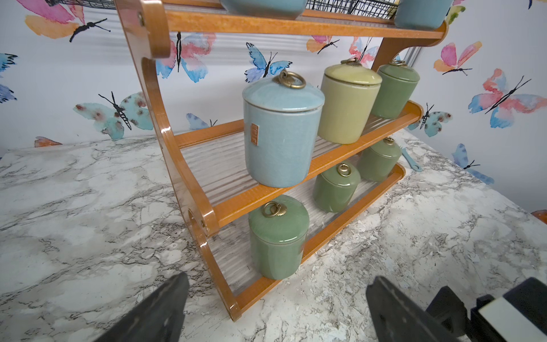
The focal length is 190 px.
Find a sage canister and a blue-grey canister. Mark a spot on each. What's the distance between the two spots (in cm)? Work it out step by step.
Sage canister: at (350, 86), depth ≈ 24.2 cm
Blue-grey canister: at (282, 103), depth ≈ 15.6 cm
Gap across the image ≈ 10.2 cm
Depth gap = 24.2 - 15.6 = 8.6 cm
Total distance = sqrt(gap across the image^2 + depth gap^2) = sqrt(10.2^2 + 8.6^2) = 13.3 cm
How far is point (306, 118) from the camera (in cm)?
16.6
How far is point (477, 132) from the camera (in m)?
0.600
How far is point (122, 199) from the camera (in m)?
0.354
